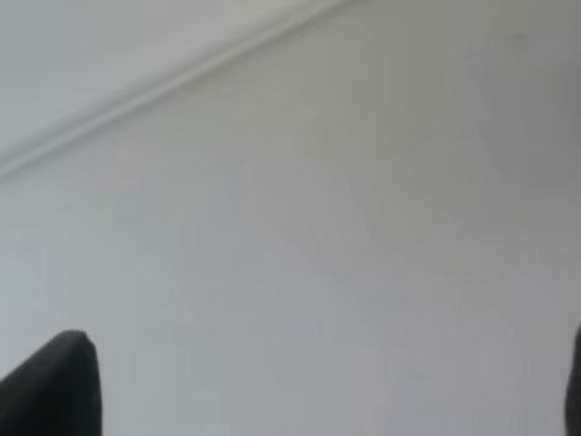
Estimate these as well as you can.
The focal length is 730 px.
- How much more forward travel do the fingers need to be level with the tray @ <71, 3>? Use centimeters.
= 11.3
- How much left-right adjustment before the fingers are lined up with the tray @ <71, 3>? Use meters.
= left: 0.070
